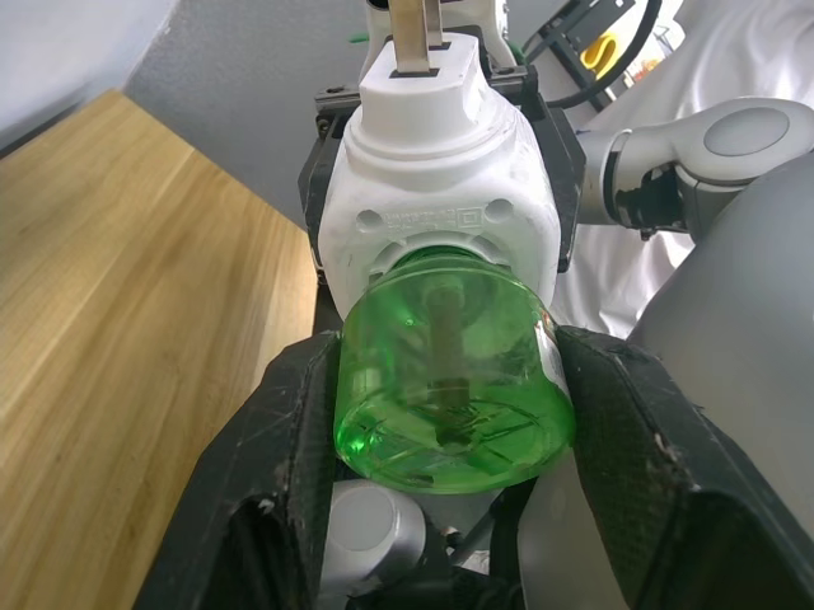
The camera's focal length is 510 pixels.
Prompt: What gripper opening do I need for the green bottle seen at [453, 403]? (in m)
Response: 0.038 m

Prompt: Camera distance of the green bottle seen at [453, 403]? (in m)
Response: 0.080 m

